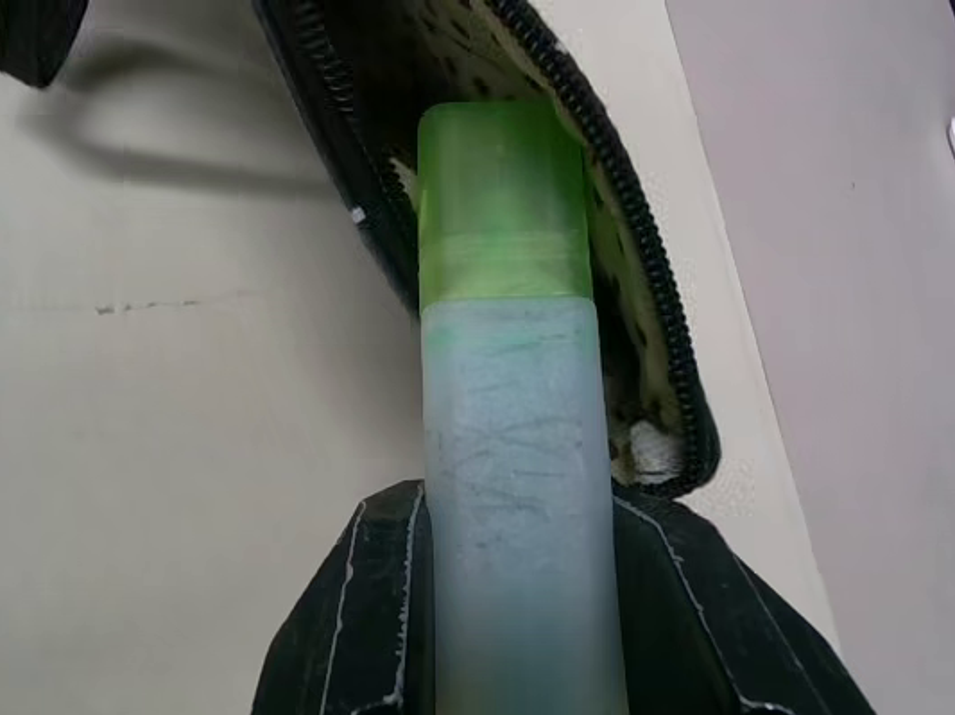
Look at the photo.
How far is the bright green cap from me, looking through this camera?
about 9.5 centimetres
What width must the gripper clear to close on the bright green cap?
about 2.2 centimetres
